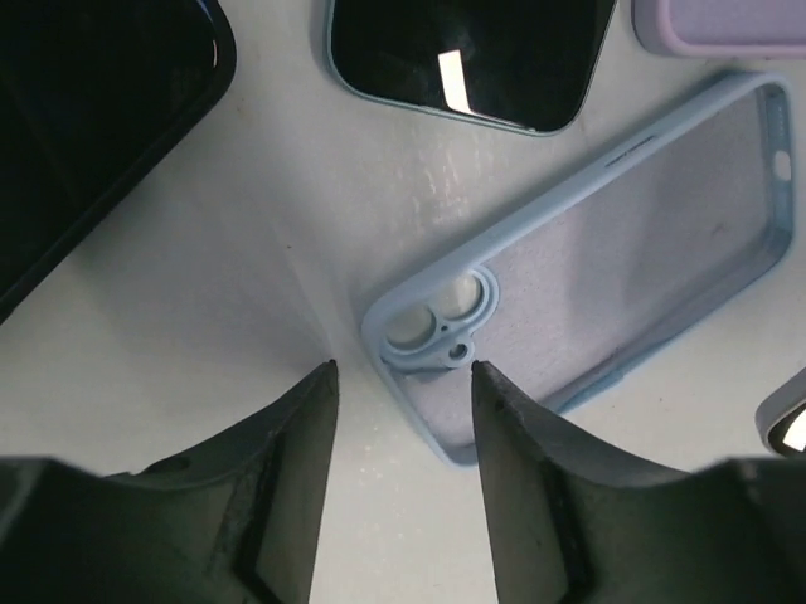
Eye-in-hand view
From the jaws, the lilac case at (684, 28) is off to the right as seen in the photo.
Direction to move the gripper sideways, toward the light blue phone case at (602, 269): right.
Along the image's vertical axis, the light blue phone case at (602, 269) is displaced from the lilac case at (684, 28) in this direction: down.
